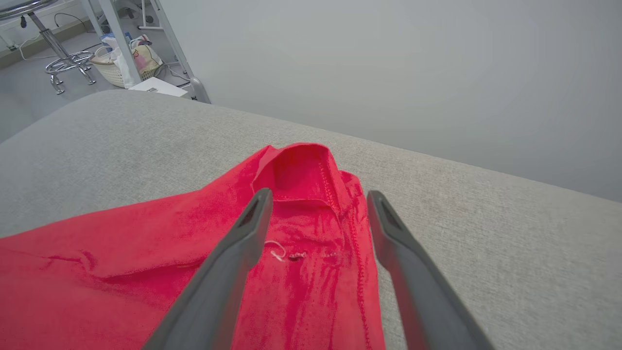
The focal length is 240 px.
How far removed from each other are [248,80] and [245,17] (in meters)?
0.15

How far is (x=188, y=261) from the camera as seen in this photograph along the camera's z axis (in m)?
0.16

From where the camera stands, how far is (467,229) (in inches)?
7.73

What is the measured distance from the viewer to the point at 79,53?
147.5 centimetres

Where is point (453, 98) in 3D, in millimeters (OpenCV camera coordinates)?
(233, -122, 384)

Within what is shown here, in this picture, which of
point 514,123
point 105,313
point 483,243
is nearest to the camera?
point 105,313

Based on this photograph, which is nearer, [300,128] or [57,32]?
[300,128]

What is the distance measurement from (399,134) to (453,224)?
12.22 inches

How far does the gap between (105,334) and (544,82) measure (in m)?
0.52

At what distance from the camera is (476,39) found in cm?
31.3

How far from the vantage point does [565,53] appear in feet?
0.91

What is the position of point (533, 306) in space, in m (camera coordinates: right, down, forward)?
(0.151, 0.090, 0.153)

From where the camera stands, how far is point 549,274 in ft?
0.55

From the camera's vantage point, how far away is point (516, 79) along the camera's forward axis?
323 mm

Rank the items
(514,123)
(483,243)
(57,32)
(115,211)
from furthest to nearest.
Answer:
1. (57,32)
2. (514,123)
3. (115,211)
4. (483,243)

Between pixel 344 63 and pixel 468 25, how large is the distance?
19.4 centimetres

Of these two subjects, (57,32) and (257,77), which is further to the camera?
(57,32)

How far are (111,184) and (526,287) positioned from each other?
0.39 metres

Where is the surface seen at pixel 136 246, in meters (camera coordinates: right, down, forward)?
(-0.132, 0.055, 0.177)

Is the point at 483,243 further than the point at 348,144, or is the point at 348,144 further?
the point at 348,144

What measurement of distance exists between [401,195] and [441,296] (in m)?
0.17

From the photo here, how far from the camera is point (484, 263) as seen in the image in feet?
0.57

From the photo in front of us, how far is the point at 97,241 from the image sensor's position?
183mm
